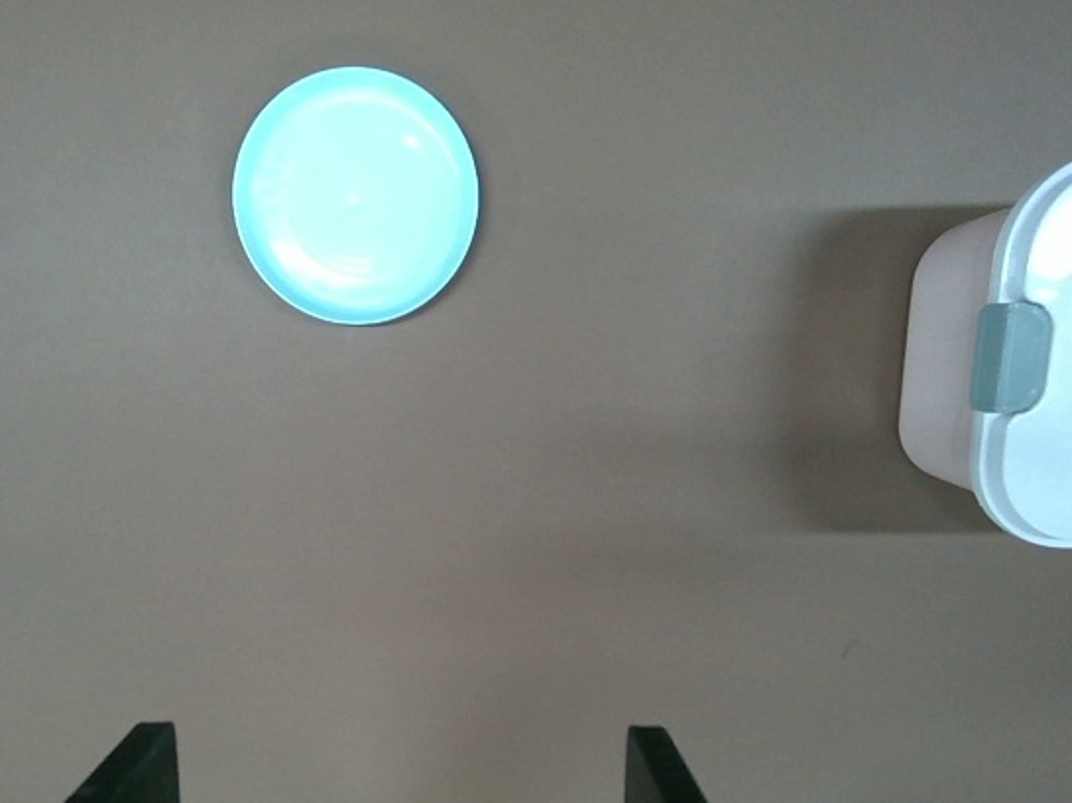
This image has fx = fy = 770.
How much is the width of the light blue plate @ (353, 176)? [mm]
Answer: approx. 185mm
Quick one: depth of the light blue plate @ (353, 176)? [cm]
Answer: approx. 57.8cm
